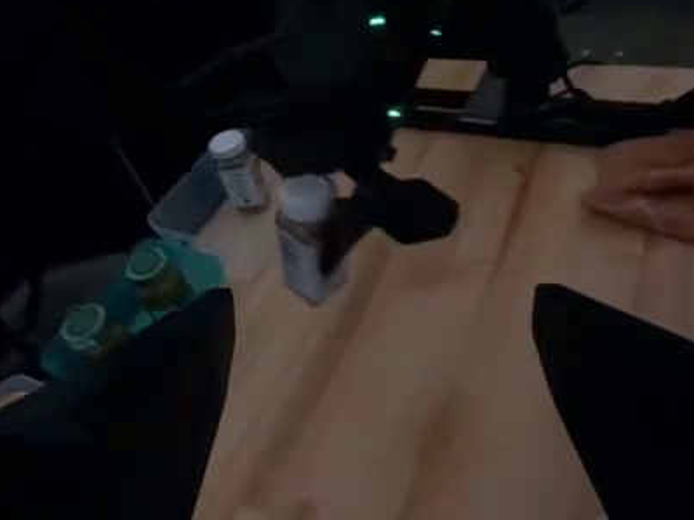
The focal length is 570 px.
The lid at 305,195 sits 295 mm from the gripper's fingertips.
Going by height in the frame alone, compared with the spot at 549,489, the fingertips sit higher.
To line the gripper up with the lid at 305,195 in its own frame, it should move 32 mm to the left and 70 mm down.
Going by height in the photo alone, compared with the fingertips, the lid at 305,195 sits higher.
